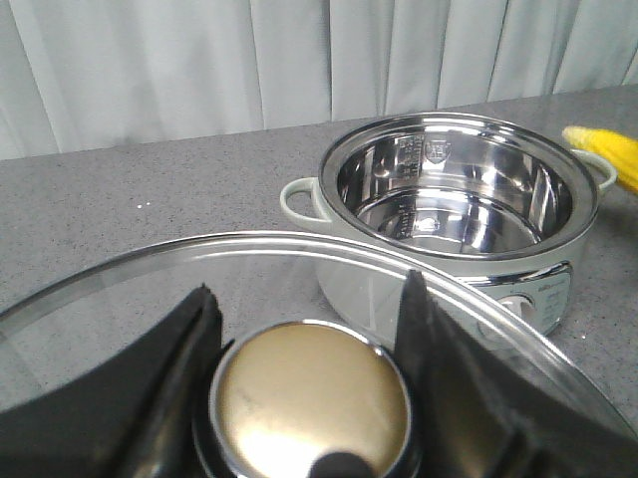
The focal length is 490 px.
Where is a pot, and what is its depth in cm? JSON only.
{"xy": [471, 194], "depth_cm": 52.7}
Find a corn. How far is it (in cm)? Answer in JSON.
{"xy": [614, 146], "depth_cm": 46.7}
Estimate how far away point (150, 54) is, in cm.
70.3
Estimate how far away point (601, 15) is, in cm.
81.1
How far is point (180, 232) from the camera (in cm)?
59.6
